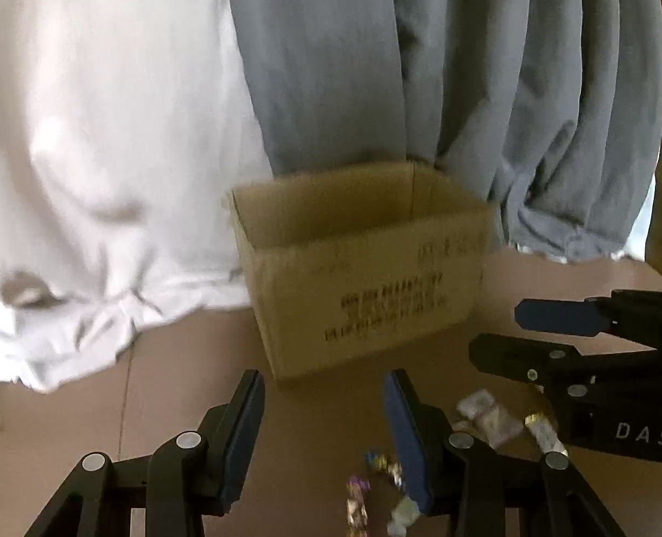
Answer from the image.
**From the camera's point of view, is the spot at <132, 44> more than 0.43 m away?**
No.

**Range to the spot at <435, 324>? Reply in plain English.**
Estimated at 0.345 m.

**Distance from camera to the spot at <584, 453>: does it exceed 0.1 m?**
Yes.

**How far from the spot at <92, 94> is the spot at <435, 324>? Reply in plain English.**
The distance is about 0.412 m.

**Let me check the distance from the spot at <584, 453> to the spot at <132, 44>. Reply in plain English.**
Roughly 0.534 m.

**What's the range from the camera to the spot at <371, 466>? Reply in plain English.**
About 0.229 m.

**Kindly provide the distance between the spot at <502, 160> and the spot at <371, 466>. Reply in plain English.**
About 0.421 m.

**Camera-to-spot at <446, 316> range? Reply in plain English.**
Estimated at 0.344 m.

